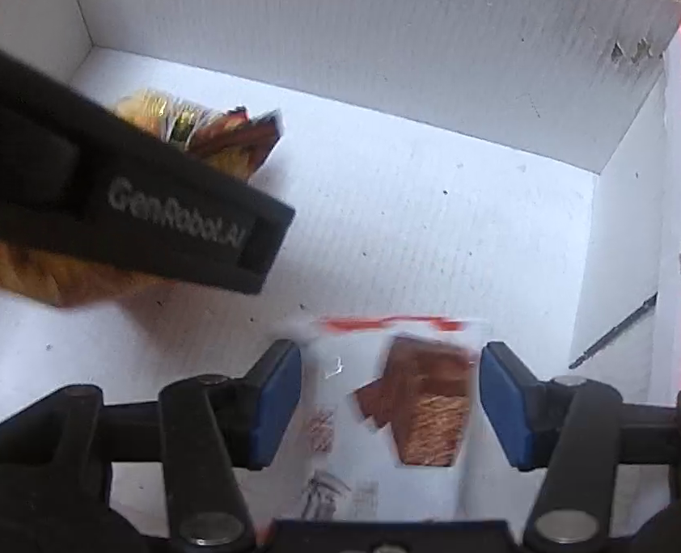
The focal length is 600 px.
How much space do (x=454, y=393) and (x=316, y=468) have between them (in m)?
0.050

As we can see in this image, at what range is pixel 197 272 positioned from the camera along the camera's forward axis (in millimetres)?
123

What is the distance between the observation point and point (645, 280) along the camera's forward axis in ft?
0.541

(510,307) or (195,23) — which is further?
(195,23)

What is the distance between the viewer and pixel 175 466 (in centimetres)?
7.3

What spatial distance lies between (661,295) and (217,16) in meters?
0.212

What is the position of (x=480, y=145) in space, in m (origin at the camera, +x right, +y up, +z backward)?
(0.064, 0.059, -0.264)

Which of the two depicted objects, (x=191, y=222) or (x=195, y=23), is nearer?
(x=191, y=222)

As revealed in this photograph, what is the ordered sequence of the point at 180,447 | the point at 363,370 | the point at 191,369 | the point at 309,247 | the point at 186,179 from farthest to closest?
the point at 309,247, the point at 191,369, the point at 363,370, the point at 186,179, the point at 180,447

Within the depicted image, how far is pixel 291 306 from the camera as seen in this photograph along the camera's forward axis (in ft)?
0.762

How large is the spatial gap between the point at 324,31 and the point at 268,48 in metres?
0.032

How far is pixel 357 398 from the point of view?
7.38 inches

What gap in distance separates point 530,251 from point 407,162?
2.62 inches

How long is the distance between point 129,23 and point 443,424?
0.231 m

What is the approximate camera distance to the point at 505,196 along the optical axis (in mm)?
254

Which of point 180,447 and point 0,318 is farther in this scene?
point 0,318

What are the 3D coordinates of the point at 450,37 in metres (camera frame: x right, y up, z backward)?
(0.043, 0.093, -0.220)

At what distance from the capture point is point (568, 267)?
0.241 meters

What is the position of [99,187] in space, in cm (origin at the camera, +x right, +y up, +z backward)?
(-4.2, 1.4, -9.7)

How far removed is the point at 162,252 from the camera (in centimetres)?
11.3

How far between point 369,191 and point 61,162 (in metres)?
0.174

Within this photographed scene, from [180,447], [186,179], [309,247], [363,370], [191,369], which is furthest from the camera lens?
[309,247]

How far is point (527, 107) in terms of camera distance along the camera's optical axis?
9.43 inches
